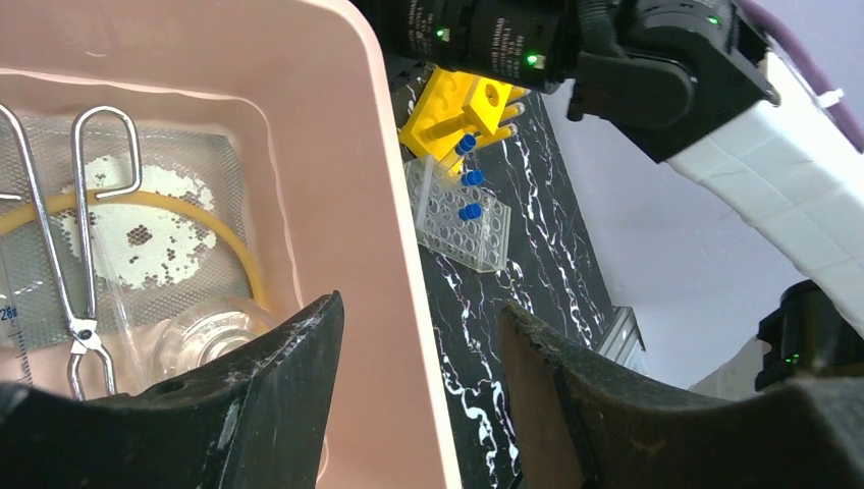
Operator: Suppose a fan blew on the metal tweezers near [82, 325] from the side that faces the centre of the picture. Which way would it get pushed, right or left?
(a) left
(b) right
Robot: a
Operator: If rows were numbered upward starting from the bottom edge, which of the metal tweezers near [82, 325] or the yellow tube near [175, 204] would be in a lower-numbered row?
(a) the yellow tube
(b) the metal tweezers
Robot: b
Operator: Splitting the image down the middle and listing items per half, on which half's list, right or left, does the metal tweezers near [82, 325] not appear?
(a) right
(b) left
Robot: a
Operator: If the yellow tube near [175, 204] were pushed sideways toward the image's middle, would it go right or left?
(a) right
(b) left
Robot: a
